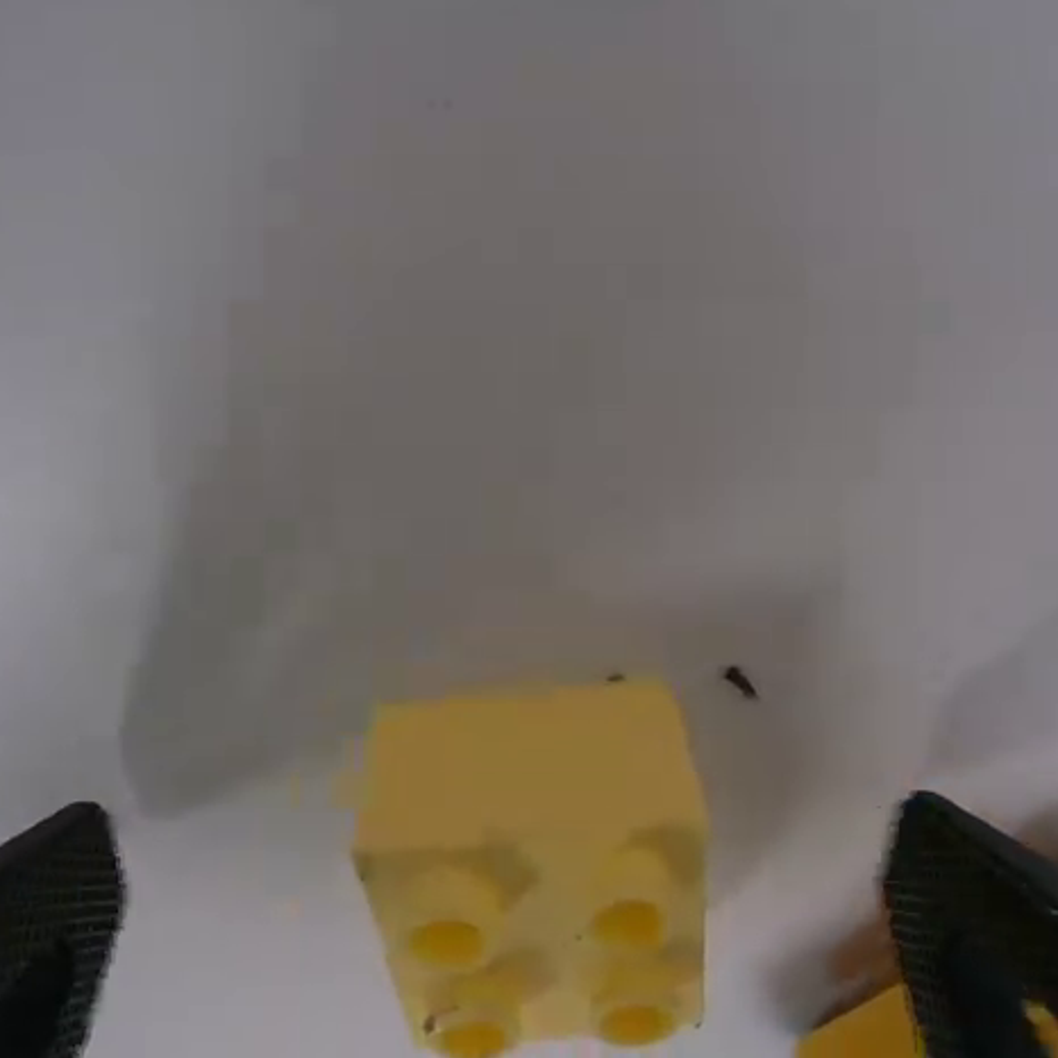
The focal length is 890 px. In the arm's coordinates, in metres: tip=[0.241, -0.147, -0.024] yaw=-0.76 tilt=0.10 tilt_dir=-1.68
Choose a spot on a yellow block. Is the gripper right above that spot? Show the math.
Yellow block: at (532, 802)
Where the gripper would land: (505, 847)
Offset right in the image ≈ 0.001 m
Offset up in the image ≈ 0.019 m
Image right, in the arm's axes = (cos(yaw), sin(yaw)) = (cos(-0.76), sin(-0.76)) = (0.725, -0.689)
Image up, in the arm's axes = (-sin(yaw), cos(yaw)) = (0.689, 0.725)
Move = offset right × image right + offset up × image up = 0.001 × (0.725, -0.689) + 0.019 × (0.689, 0.725) = (0.014, 0.013) m
Goal = tip + move = (0.241, -0.147) + (0.014, 0.013) = (0.255, -0.134) m
Length of the move = √(0.014² + 0.013²) = 0.019 m
Lined up (within 0.02 m)? 0.019 < 0.02, so yes
